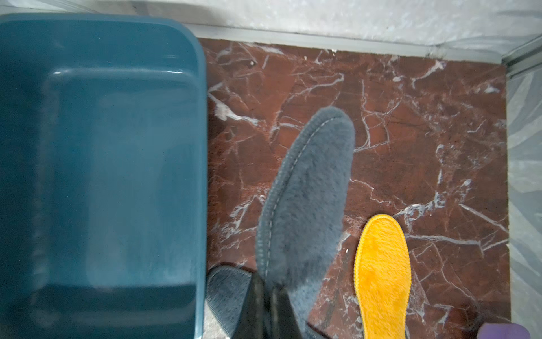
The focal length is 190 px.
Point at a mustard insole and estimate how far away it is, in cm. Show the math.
Position in the image: (382, 260)
Opposite edges: (354, 276), (410, 276)
Apparent span = 410 - 354 = 56 px
Real span ≈ 7.9 cm
Depth = focal length · real span / apparent span = 190 · 7.9 / 56 = 26.8 cm
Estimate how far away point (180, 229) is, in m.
0.256
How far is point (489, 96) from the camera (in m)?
0.298
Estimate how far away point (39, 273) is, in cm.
24.1
